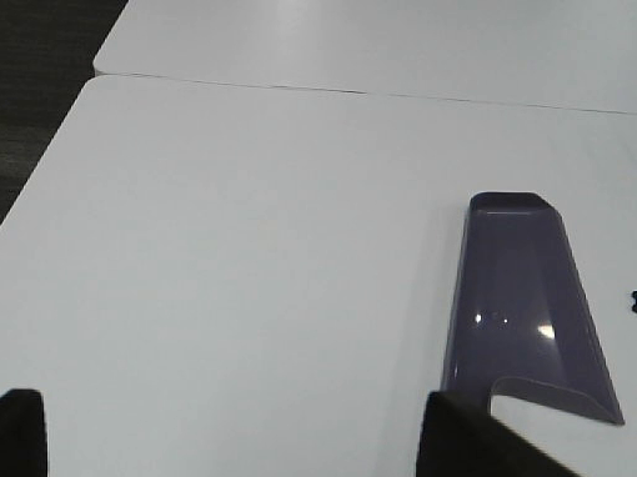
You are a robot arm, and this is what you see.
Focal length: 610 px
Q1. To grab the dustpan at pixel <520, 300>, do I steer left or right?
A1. right

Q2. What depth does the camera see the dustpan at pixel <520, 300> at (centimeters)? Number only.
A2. 45.3

